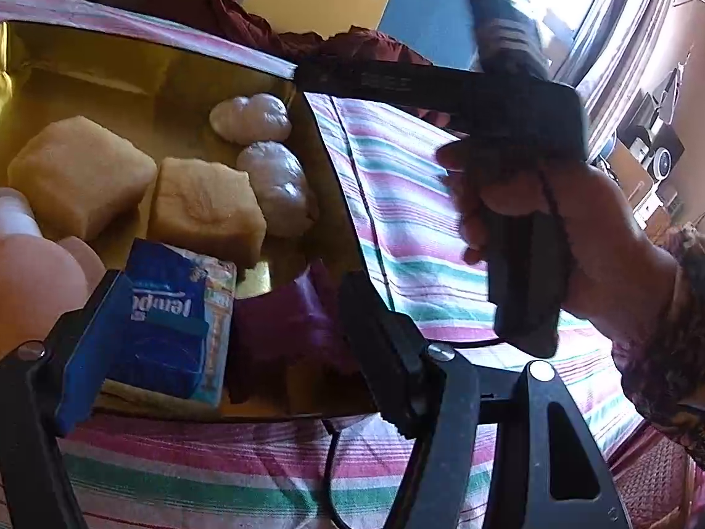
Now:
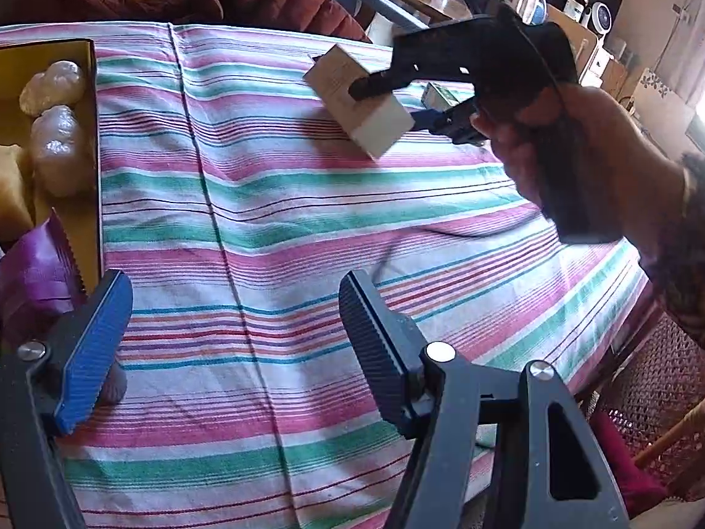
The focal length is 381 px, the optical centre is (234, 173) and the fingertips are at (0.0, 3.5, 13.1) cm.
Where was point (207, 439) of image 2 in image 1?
[384, 473]
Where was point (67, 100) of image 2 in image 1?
[277, 139]
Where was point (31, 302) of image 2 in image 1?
[318, 352]
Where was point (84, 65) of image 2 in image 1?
[287, 107]
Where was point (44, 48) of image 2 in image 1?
[245, 72]
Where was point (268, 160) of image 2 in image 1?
[422, 247]
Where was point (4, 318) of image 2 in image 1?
[252, 357]
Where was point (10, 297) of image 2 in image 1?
[279, 338]
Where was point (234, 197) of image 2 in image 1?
[396, 273]
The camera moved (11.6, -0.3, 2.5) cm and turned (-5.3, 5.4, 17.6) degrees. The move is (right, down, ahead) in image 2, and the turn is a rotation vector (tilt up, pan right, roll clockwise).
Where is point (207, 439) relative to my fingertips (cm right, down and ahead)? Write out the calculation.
In image 1: (384, 473)
Lens distortion: too large to triangulate
Estimated depth ≈ 13.5 cm
Right of the camera ≈ -1.2 cm
Down from the camera ≈ 11.5 cm
From the fingertips = (right, down, depth) − fingertips = (-1.2, 11.5, 13.5) − (0.0, 3.5, 13.1) = (-1.2, 8.0, 0.4) cm
Is that point where the fingertips would close? no
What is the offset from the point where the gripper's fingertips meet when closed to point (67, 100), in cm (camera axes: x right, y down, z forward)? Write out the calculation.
In image 1: (277, 139)
Lens distortion: too large to triangulate
Estimated depth ≈ 26.6 cm
Right of the camera ≈ -12.7 cm
Down from the camera ≈ -5.5 cm
From the fingertips = (right, down, depth) − fingertips = (-12.7, -5.5, 26.6) − (0.0, 3.5, 13.1) = (-12.7, -9.0, 13.5) cm
Is that point where the fingertips would close? no
